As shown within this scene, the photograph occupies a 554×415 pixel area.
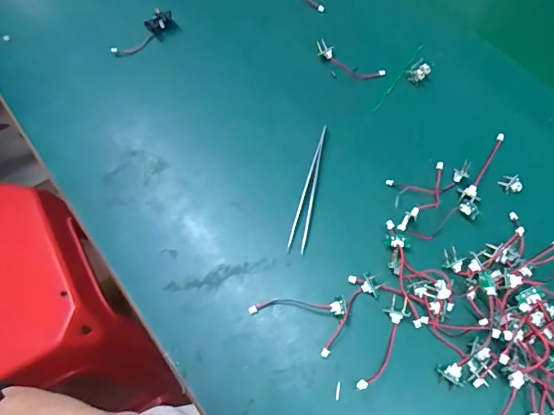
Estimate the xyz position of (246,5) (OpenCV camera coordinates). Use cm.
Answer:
(-3.0, -20.7, 46.6)

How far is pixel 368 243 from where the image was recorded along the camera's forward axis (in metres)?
0.287

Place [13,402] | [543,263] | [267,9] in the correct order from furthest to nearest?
[267,9] → [543,263] → [13,402]

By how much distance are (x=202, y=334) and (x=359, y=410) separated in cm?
10.6

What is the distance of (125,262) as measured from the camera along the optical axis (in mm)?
306

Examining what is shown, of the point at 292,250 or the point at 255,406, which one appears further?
the point at 292,250

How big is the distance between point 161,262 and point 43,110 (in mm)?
204

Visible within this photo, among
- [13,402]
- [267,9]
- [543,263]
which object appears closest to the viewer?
[13,402]

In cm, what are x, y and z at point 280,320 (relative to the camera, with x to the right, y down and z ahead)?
(0.3, 7.1, 27.3)

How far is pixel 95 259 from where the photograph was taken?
115.0 centimetres

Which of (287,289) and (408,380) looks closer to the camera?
(408,380)

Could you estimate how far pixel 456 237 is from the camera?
287mm

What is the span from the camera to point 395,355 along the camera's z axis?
250mm

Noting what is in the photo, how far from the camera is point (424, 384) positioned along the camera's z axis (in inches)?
9.45

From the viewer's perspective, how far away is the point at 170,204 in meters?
0.327

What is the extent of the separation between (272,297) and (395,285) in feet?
0.258

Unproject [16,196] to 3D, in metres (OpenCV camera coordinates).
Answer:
(-0.396, -0.015, 0.707)

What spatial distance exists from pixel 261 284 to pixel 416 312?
0.100 metres

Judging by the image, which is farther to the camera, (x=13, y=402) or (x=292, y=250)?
(x=292, y=250)

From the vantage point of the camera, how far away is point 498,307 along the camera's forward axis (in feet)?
0.798

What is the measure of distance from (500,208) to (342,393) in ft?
0.541

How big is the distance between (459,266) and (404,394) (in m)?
0.088

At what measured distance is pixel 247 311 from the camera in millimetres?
276
